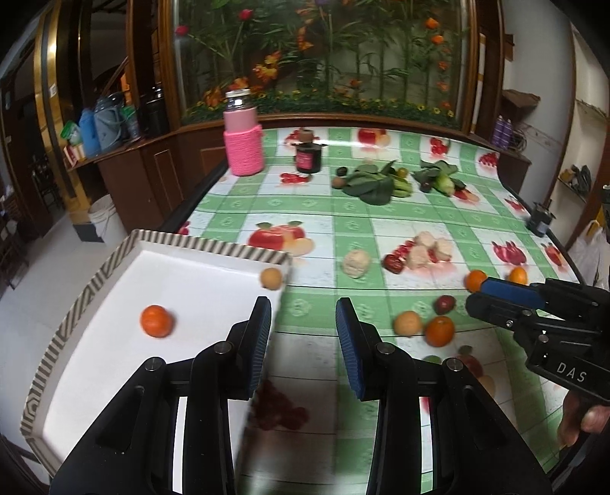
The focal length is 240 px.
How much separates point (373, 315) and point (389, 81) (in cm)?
140.8

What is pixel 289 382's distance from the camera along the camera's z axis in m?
0.178

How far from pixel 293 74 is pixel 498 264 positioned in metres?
1.275

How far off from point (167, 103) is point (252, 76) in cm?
52.0

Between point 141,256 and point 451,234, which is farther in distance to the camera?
point 451,234

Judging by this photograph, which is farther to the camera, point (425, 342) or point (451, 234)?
point (451, 234)

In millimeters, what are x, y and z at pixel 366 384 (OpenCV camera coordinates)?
(22, 45, 67)

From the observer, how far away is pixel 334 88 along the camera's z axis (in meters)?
1.096

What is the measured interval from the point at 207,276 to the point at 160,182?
132.0 centimetres

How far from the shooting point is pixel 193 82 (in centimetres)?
101.5

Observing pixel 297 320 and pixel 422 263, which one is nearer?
pixel 297 320

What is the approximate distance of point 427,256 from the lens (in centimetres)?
27.1

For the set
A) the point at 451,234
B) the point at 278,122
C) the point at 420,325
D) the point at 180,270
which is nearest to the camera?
the point at 420,325

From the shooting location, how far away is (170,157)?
3.936 ft

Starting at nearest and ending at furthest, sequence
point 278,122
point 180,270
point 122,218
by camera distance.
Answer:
point 180,270, point 278,122, point 122,218

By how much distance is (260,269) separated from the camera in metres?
0.263

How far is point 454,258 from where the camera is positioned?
0.287 metres

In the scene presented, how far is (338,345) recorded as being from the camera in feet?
0.673

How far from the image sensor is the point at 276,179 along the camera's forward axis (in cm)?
46.4

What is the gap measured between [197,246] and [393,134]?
552 millimetres

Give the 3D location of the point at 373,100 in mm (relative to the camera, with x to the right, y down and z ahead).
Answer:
(409, -851, 1109)

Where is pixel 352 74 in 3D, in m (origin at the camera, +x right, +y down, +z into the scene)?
(0.279, -0.983, 1.038)

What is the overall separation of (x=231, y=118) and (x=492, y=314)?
0.490 metres
